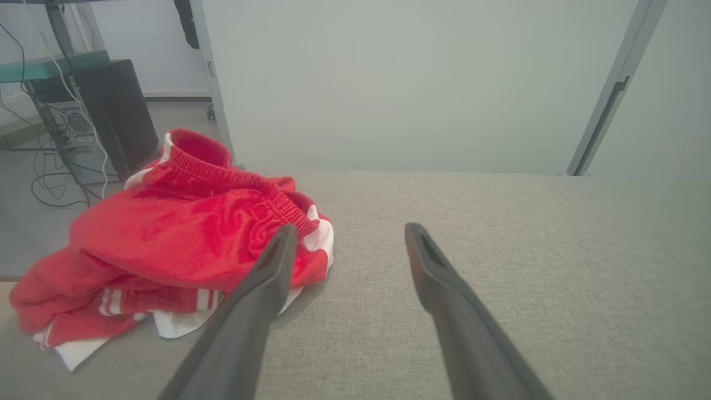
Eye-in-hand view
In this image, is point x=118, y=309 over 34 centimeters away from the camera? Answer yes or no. no
